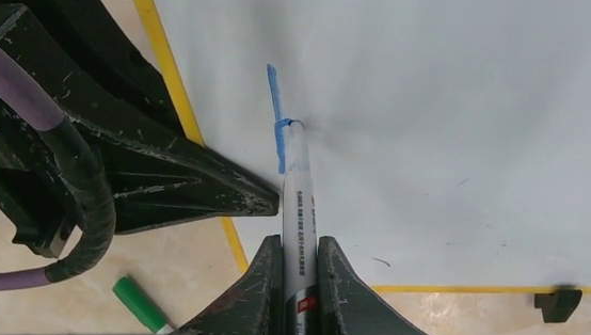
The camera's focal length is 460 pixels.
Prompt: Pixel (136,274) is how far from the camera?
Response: 308 mm or so.

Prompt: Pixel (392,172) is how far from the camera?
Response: 189 mm or so.

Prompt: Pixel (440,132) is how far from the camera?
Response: 169 mm or so.

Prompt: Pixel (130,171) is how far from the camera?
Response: 187 mm or so.

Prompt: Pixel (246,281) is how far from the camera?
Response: 97 mm or so.

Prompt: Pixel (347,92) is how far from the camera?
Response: 158 mm or so.

